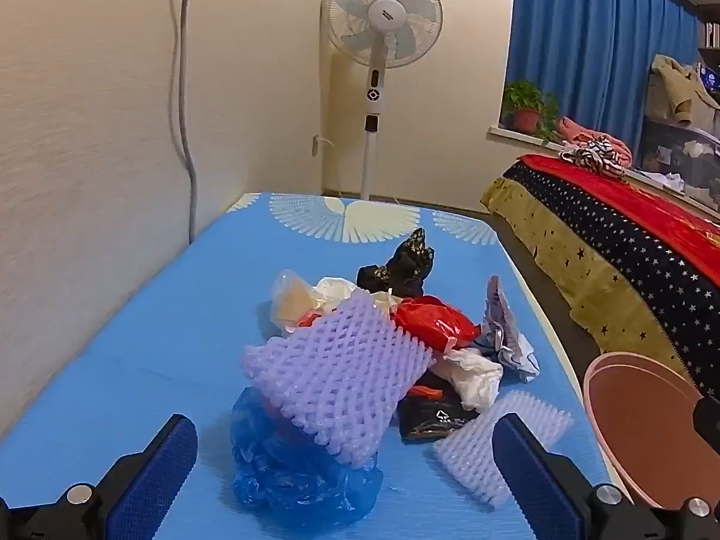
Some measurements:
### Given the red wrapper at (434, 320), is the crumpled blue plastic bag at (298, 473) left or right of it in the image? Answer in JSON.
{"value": "left"}

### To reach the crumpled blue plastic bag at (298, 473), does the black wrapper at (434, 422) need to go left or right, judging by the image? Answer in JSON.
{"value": "left"}

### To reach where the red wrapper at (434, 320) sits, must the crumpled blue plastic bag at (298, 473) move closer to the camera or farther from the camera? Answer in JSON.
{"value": "farther"}

